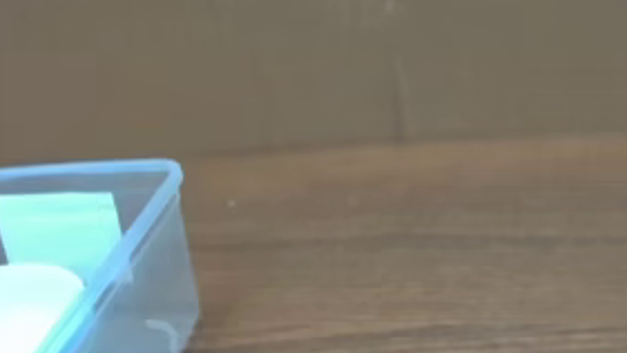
Which one is more in the foreground, point x=190, y=170 or point x=523, y=41? Answer: point x=523, y=41
What depth does the camera see point x=210, y=325 at? Answer: about 45.0 centimetres
For point x=505, y=275 and point x=222, y=16, whose distance to the camera is larger? Answer: point x=222, y=16
Measure how far point x=210, y=325 and point x=523, y=41 are from each other. Answer: about 33.2 centimetres
Estimate how far point x=190, y=170 lies from point x=222, y=16 in the physical scene. Answer: about 14.2 centimetres
Give me the depth of point x=275, y=226. Answer: about 54.8 centimetres
Point x=275, y=226 from point x=594, y=255, distance? Answer: about 23.0 centimetres
